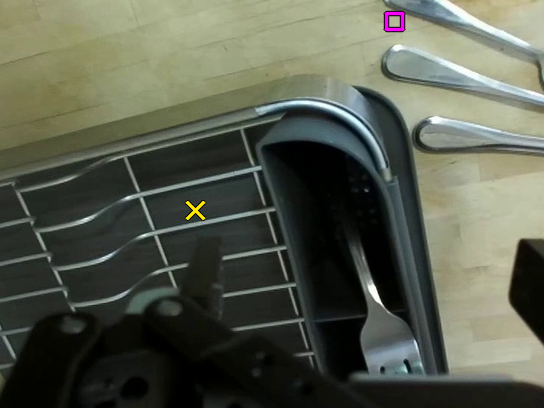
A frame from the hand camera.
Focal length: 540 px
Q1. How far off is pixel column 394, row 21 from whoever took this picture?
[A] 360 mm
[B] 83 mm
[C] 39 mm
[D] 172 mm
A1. [A] 360 mm

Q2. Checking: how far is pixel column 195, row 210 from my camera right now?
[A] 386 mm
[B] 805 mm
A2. [A] 386 mm

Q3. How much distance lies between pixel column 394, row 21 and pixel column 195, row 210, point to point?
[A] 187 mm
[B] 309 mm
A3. [A] 187 mm

